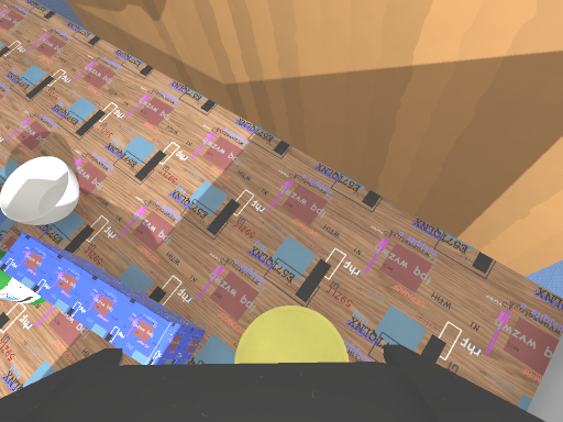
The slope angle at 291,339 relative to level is 0°.
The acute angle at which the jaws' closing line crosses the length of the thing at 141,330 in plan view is 29°.
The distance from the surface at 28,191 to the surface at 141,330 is 0.350 m.
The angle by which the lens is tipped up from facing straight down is 25°.
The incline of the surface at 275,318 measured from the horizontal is 23°.
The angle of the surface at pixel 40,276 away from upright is 90°.
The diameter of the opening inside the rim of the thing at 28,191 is 0.102 m.
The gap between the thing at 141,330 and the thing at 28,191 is 0.055 m.
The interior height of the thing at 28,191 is 0.047 m.
